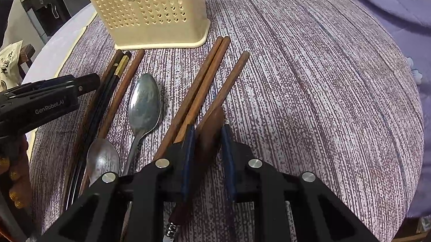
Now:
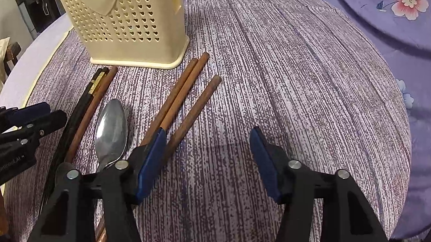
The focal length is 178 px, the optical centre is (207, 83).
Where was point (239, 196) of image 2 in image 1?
[274, 152]
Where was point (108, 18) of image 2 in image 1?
[136, 3]
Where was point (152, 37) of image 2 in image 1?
[179, 17]
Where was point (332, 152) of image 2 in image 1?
[351, 111]
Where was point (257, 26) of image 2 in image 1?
[270, 8]
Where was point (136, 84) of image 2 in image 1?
[166, 62]
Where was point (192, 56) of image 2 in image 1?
[215, 35]
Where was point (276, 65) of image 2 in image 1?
[292, 39]
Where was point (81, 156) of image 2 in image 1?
[114, 133]
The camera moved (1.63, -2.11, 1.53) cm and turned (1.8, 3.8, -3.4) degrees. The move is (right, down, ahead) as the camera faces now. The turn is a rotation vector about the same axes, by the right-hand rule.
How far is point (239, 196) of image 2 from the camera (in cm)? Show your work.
In image 1: (274, 152)
Lens distortion: too large to triangulate
Depth by eye ~ 10.3 cm
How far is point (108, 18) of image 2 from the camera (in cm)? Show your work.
In image 1: (136, 3)
Lens distortion: too large to triangulate
Depth by eye ~ 14.7 cm
